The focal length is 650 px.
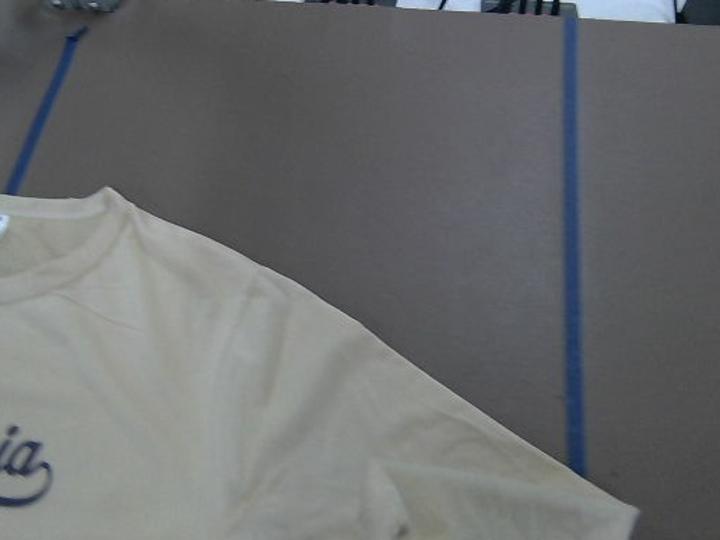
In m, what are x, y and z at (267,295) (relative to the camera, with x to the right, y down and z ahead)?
(-0.061, 0.017, 0.423)

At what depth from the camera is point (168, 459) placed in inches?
14.98

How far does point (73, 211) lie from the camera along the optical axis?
45.4 cm

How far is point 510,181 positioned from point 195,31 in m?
0.285

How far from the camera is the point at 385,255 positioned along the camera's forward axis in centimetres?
43.2

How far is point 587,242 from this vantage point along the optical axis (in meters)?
0.432

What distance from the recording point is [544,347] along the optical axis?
1.323 feet

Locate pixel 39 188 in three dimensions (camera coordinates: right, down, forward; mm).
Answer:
(-236, -60, 463)

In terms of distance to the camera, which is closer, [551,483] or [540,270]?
[551,483]

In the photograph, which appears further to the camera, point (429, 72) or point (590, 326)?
point (429, 72)

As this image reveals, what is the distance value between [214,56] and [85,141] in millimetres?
122

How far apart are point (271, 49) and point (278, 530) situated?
35.5cm

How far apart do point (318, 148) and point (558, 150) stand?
0.171 metres

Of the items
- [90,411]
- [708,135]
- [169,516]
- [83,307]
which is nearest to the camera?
[169,516]

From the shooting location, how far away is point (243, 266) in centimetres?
43.2

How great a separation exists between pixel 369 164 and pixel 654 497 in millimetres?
270

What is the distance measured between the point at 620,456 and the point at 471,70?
0.291 meters

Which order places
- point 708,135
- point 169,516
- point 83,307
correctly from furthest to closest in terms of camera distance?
point 708,135
point 83,307
point 169,516

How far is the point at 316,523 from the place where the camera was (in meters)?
0.365

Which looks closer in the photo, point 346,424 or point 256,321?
point 346,424

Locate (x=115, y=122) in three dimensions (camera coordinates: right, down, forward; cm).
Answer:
(-18.9, -11.4, 48.6)

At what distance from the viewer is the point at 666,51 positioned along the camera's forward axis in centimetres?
49.7

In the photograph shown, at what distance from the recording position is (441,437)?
15.06 inches
